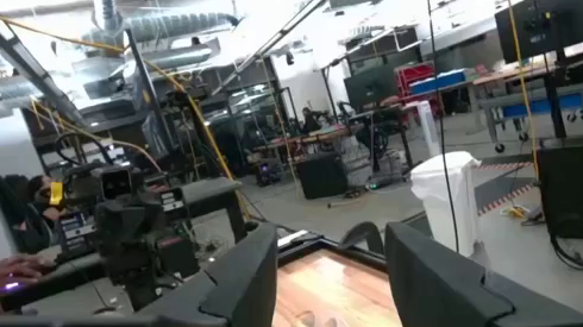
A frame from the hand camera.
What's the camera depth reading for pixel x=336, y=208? 14.4 feet
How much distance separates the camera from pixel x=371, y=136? 16.2 feet
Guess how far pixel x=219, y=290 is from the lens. 0.2 feet
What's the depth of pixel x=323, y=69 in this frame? 18.6 feet
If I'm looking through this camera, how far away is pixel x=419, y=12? 18.4 feet
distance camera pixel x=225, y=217 4.5 feet
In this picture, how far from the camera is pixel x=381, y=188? 15.5 feet
